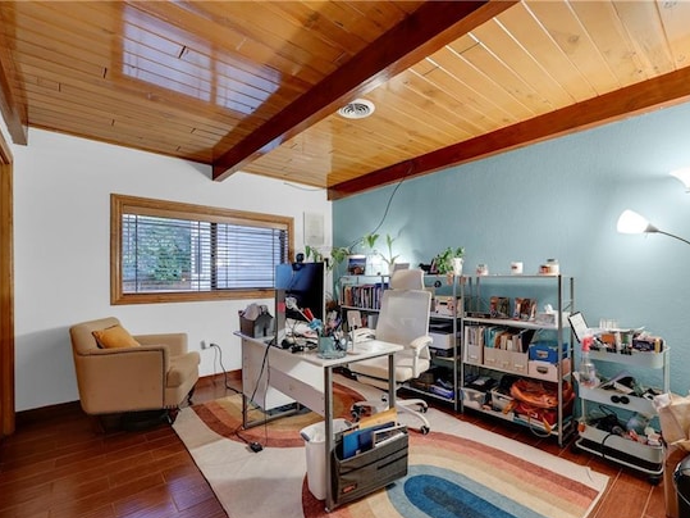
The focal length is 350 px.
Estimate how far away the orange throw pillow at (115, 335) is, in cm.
263.6
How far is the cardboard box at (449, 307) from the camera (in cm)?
316.4
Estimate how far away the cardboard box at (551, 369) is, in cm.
252.1
